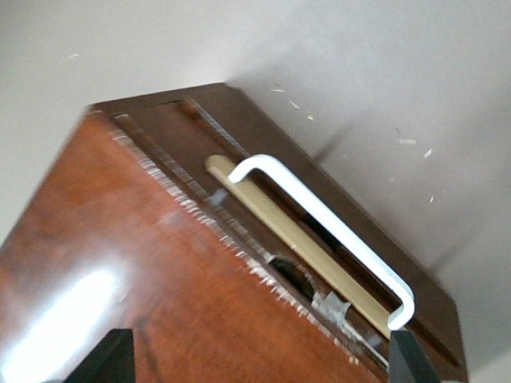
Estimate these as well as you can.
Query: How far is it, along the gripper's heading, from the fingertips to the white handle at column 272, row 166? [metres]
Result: ~0.148 metres
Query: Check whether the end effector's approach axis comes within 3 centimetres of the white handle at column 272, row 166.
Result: no
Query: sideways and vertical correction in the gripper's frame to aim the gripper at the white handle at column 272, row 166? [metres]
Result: left by 0.002 metres; up by 0.057 metres
